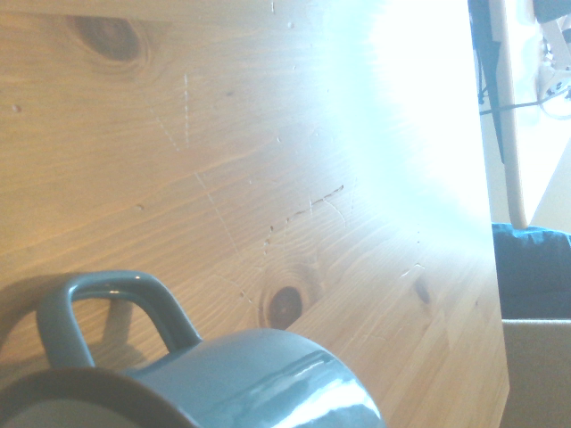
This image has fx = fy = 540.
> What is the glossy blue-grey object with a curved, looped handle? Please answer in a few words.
A blue-grey mug
> Please estimate how far the spot at pixel (444,103) lies from the tabletop at (223,160). Measure in m.
0.379 m
> What's the depth to the tabletop at (223,160) (m)?
0.224 m
> From this vantage point, how far off is the spot at pixel (51,103) (m)?
0.156 m
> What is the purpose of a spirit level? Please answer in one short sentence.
A spirit level shows whether a surface is horizontal or vertical.
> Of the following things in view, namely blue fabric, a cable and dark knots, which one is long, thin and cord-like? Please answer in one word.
Cable
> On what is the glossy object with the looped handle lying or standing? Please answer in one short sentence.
It is on a scratched wooden tabletop.
> distance camera the spot at pixel (323,78)
Measure in m.
0.308 m
